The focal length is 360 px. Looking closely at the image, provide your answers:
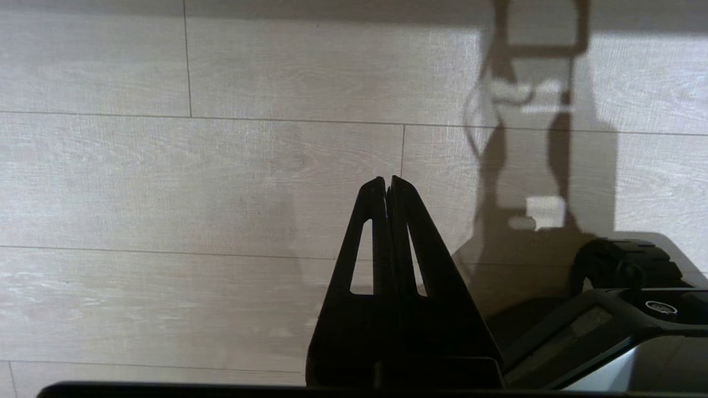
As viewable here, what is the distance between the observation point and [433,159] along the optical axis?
0.49 metres

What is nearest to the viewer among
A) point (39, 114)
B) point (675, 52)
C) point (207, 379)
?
point (675, 52)

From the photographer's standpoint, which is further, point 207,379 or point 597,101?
point 207,379

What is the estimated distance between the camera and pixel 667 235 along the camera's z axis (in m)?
0.51

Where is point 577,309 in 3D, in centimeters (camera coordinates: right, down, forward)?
(21.4, 10.3, 34.5)

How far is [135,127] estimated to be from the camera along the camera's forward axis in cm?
49.5

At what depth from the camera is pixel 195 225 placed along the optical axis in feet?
1.72

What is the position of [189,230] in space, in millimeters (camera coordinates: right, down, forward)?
(-243, 41, 528)

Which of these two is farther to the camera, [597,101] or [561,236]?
[561,236]

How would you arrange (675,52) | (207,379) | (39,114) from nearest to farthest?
(675,52) → (39,114) → (207,379)

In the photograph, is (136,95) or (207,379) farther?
(207,379)

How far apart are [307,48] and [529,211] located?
14.78 inches

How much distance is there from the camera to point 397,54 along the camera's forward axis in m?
0.46

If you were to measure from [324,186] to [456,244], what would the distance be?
0.677ft

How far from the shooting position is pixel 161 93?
483mm

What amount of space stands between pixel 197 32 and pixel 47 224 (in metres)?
0.37

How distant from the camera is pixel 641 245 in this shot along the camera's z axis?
0.44 m

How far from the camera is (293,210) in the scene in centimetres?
51.5

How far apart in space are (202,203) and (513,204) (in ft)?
1.45

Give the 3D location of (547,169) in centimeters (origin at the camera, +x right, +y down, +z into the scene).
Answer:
(26.4, -4.5, 49.3)

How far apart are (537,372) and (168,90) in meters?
0.54

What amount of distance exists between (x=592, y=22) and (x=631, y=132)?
15.4 cm

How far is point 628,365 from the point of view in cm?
28.5
